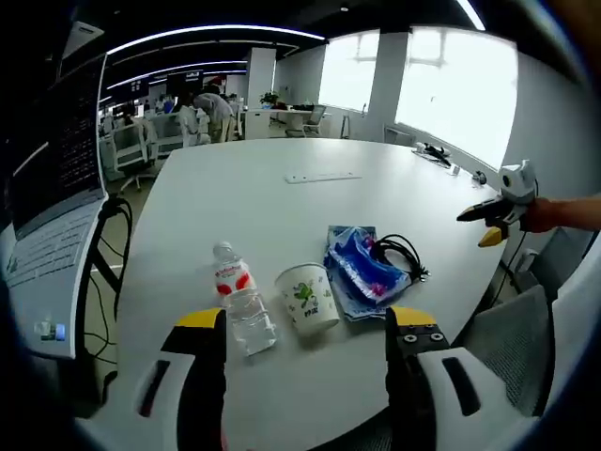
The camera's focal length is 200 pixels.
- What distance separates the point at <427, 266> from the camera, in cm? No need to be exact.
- ~36 centimeters.
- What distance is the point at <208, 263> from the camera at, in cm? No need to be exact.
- ~31 centimeters.
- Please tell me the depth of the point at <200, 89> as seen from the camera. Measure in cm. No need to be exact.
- ~223 centimeters.
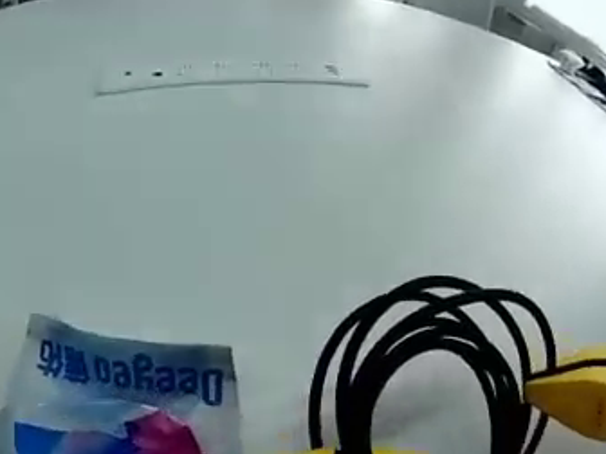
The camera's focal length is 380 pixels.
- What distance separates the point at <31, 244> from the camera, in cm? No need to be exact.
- ~19 centimeters.
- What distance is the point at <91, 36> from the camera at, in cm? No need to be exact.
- ~42 centimeters.
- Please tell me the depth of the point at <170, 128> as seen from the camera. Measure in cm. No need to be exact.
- ~29 centimeters.
